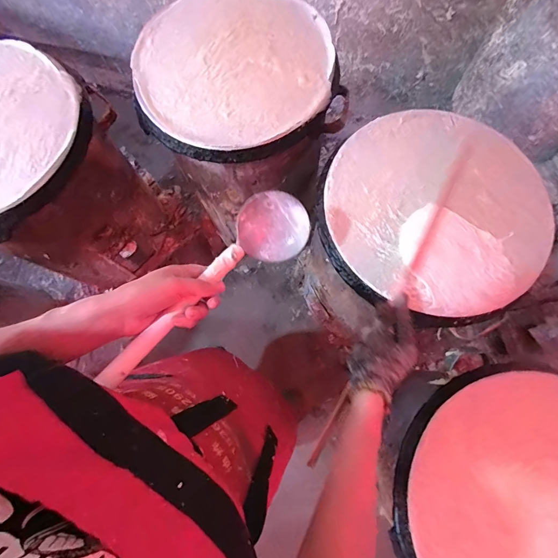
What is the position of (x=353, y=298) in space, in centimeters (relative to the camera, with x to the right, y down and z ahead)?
(14.3, 3.7, 65.3)

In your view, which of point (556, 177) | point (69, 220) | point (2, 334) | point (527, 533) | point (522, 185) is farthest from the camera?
point (556, 177)

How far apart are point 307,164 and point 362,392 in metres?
0.548

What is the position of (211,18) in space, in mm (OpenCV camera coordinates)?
(-131, -502, 659)

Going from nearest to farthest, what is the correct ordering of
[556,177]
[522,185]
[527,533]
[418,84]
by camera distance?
[527,533] → [522,185] → [556,177] → [418,84]

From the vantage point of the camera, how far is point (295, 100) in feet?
2.008

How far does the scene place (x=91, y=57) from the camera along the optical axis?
1.373 meters

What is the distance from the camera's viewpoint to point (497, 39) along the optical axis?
2.526 feet

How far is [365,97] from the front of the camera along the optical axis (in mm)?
1296

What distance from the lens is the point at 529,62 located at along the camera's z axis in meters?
0.713

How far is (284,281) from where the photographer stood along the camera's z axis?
4.297 ft

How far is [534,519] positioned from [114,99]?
1823mm

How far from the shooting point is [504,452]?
491 mm

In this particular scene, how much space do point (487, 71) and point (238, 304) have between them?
102.2 cm

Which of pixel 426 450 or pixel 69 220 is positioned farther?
pixel 69 220

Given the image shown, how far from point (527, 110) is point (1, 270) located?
178.1 cm

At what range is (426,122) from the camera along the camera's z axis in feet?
2.014

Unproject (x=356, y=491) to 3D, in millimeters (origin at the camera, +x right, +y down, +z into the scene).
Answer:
(79, 219, 352)

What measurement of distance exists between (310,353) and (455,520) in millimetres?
895

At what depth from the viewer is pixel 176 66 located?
0.631m

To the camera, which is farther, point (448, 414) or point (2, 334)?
point (448, 414)

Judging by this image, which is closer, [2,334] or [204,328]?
[2,334]

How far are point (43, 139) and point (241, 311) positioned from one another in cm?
87.0
